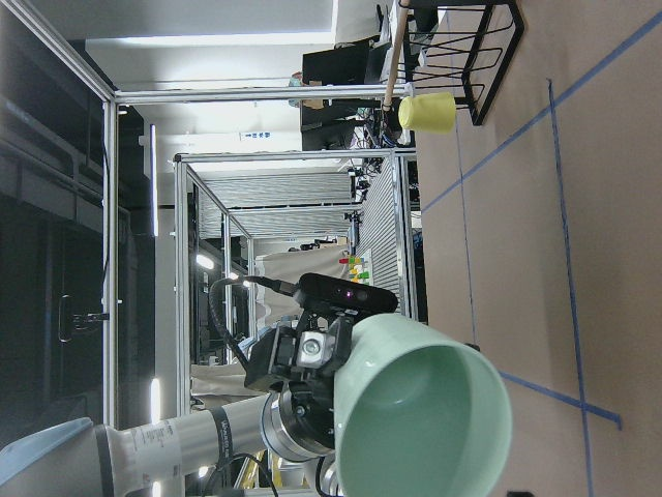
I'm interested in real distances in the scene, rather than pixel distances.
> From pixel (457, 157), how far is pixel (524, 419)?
Somewhere around 22.4 in.
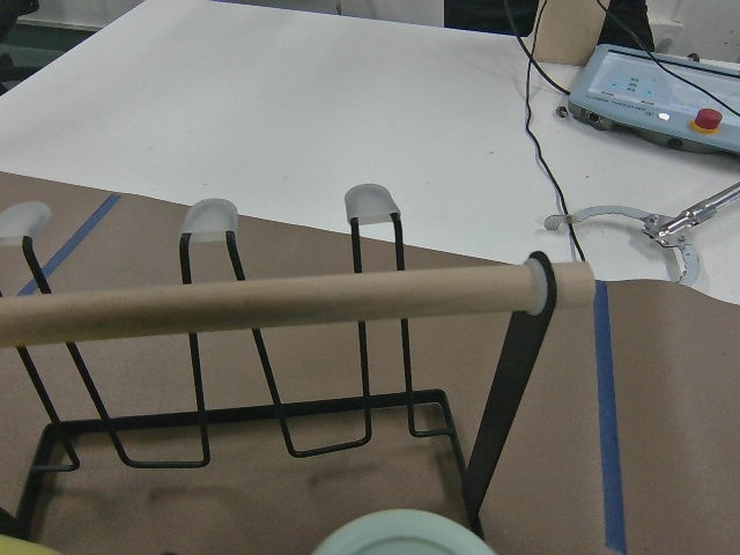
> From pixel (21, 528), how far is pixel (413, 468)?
Somewhere around 7.9 in.
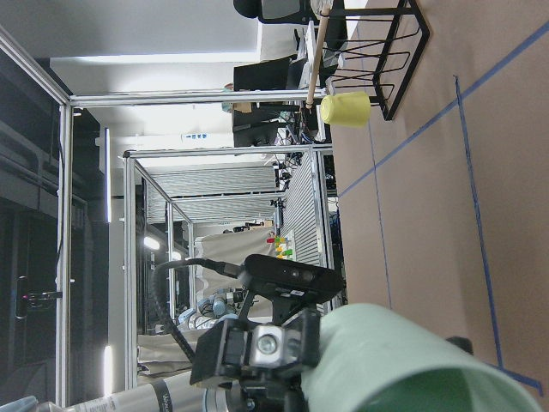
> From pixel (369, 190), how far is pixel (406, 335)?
Somewhere around 36.4 in.
